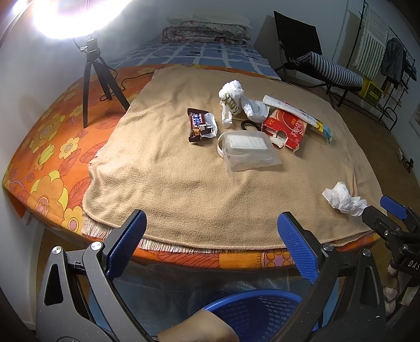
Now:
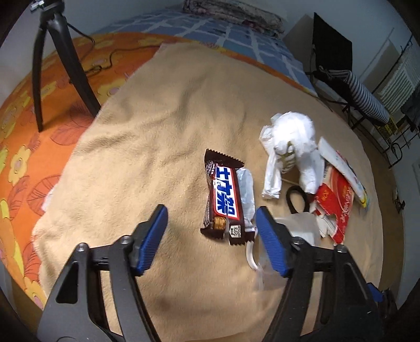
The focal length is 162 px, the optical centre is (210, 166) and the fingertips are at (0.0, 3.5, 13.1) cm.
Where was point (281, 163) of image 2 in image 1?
[227, 105]
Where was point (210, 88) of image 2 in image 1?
[189, 88]
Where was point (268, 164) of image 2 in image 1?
[223, 109]
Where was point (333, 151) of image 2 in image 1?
[277, 100]
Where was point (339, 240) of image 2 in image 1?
[293, 146]
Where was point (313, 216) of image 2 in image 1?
[263, 133]
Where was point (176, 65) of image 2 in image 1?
[167, 80]
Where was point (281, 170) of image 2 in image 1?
[232, 112]
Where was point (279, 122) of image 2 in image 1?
[223, 87]
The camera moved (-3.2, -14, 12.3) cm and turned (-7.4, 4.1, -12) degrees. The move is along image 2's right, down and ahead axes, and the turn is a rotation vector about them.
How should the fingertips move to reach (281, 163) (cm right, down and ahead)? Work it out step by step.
Match in image 1: (227, 105)
Lens distortion: too large to triangulate
Depth by eye ≈ 15.4 cm
Right of the camera ≈ 7.3 cm
Down from the camera ≈ -0.3 cm
From the fingertips = (right, down, depth) - fingertips = (7.3, -0.3, 15.4) - (0.0, 3.5, 13.1) = (7.3, -3.8, 2.3) cm
Between the fingers? no
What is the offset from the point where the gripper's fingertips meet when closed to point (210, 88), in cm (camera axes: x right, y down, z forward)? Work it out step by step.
Match in image 1: (189, 88)
Lens distortion: too large to triangulate
Depth by eye ≈ 22.5 cm
Right of the camera ≈ 0.0 cm
Down from the camera ≈ -11.7 cm
From the fingertips = (right, down, depth) - fingertips = (0.0, -11.7, 22.5) - (0.0, 3.5, 13.1) = (0.0, -15.2, 9.4) cm
Between the fingers? no
